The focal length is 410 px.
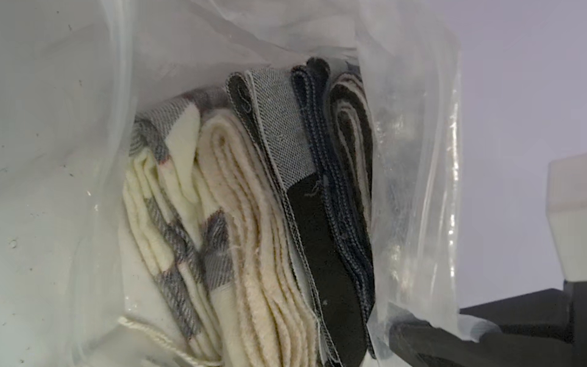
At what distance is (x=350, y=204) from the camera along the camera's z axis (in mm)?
335

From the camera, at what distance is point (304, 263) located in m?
0.307

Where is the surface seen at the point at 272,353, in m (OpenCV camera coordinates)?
(-0.015, 0.120, 0.302)

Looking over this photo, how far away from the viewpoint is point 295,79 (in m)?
0.330

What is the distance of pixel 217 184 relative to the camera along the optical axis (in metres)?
0.296

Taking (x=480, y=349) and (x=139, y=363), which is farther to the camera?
(x=139, y=363)

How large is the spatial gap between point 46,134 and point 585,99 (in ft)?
2.395

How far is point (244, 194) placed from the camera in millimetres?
298

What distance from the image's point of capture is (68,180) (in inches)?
10.45

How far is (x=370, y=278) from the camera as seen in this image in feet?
1.100

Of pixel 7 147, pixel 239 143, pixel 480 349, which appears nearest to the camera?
pixel 480 349

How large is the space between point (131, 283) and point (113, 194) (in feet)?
0.191

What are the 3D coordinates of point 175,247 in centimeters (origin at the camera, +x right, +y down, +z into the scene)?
(-8.5, 4.5, 30.5)

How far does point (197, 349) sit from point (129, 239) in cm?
9.3

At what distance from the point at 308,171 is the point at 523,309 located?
176 mm

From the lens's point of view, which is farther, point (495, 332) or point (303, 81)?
point (303, 81)

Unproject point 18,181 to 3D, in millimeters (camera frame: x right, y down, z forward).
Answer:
(-154, 0, 243)

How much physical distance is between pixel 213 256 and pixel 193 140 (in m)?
0.081

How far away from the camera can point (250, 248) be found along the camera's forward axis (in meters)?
0.294

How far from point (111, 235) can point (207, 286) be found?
3.07 inches

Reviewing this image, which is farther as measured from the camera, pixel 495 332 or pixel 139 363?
pixel 139 363

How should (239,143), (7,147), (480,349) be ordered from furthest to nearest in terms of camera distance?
(239,143) > (7,147) > (480,349)

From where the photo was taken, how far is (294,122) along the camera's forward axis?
0.317m
